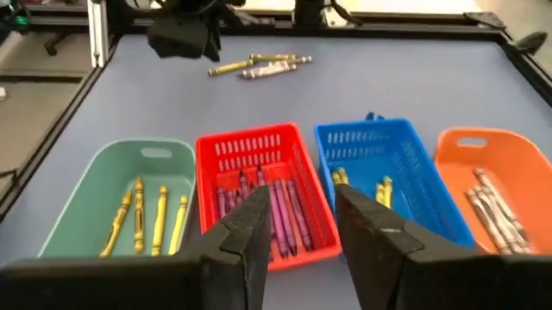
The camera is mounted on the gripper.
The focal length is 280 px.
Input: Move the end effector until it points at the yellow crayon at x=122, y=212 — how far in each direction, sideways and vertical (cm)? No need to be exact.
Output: Left: 17 cm, down: 10 cm
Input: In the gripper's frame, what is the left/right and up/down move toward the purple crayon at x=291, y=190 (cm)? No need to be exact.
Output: Right: 1 cm, down: 9 cm
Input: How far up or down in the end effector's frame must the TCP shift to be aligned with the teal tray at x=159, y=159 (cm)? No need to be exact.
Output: Down: 6 cm
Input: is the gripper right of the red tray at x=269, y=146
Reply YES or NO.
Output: YES
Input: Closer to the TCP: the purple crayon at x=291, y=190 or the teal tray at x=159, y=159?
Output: The purple crayon
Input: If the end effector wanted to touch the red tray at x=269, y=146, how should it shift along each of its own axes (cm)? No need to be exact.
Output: Left: 2 cm, down: 5 cm, forward: 22 cm
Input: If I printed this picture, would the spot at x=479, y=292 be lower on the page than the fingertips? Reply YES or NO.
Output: YES
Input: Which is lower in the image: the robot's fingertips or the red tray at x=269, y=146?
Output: The robot's fingertips
